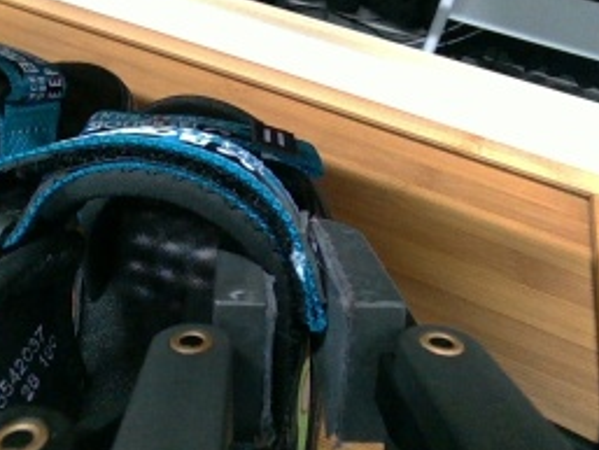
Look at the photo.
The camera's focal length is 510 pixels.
What distance separates the surface at (x=383, y=22) from the camera, in centimetres?

226.2 centimetres

What is the distance between the camera and the surface at (x=488, y=320), in centimetres?

20.4 centimetres

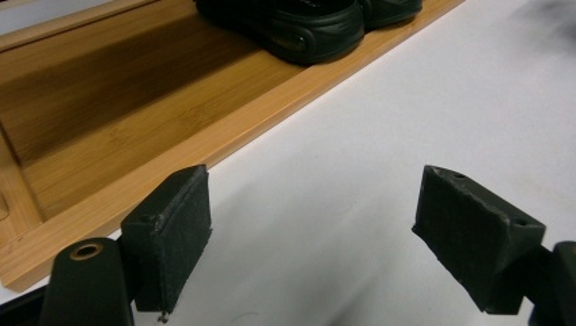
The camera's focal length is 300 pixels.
What distance separates the surface at (x=412, y=41) from the camera, in centimetres?

25.6 centimetres

What is the distance between the camera and the surface at (x=548, y=57), in centimetres?

24.0 centimetres

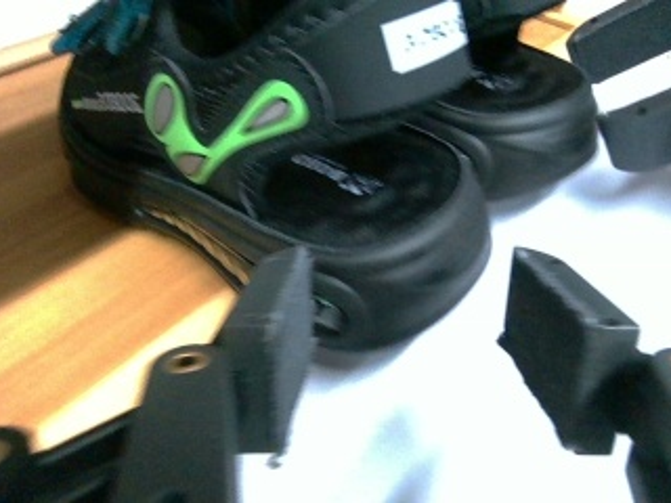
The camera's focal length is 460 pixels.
What distance separates the surface at (x=386, y=101) from the camera, in centimetres?

10.1 centimetres

What is the distance between the camera and the surface at (x=556, y=340), in centimetres?

7.5 centimetres

